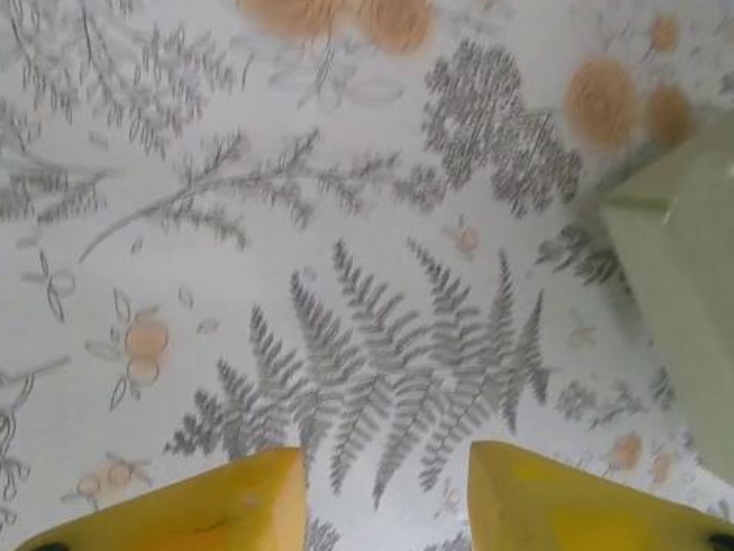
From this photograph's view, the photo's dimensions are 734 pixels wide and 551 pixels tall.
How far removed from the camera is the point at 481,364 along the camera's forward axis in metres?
0.250

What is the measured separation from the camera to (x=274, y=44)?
0.670 ft

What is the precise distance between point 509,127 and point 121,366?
171mm

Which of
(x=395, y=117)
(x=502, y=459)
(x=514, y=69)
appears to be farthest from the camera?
(x=514, y=69)

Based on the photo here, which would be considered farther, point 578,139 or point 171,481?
point 578,139

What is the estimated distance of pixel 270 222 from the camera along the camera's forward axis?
20.9cm

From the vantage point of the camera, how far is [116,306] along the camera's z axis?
0.626 ft

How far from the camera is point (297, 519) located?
0.090m

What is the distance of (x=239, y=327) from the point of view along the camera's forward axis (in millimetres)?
208

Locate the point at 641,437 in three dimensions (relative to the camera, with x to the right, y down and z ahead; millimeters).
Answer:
(132, 78, 293)

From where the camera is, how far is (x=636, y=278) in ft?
0.800

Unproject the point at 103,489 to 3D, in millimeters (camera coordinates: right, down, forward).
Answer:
(-83, 67, 194)

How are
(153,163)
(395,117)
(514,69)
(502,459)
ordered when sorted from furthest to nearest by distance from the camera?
(514,69) > (395,117) > (153,163) > (502,459)

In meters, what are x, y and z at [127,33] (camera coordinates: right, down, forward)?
(-0.074, -0.075, 0.185)

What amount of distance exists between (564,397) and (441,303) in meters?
0.079

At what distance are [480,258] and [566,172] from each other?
5.7 cm

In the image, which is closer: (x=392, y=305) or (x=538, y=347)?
(x=392, y=305)

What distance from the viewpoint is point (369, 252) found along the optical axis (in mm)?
225

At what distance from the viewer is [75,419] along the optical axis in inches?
7.44

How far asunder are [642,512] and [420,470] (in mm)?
181

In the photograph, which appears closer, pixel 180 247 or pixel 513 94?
pixel 180 247

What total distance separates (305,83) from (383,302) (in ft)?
0.275

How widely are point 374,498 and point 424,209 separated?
0.367 feet
